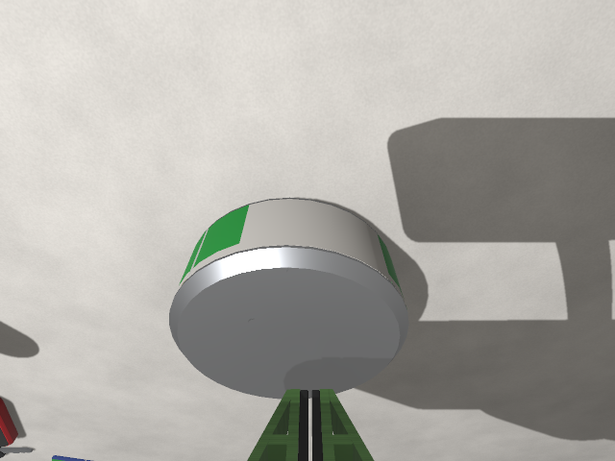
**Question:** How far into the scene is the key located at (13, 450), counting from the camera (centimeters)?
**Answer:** About 25.3 centimeters

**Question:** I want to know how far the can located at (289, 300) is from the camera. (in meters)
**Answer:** About 0.099 meters

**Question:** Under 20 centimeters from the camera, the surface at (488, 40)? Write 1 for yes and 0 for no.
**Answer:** 1

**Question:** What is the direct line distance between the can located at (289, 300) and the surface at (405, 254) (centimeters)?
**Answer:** About 6.0 centimeters

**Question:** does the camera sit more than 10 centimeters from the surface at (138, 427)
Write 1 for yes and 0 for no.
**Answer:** 1

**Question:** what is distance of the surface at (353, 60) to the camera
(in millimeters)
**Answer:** About 91 millimeters

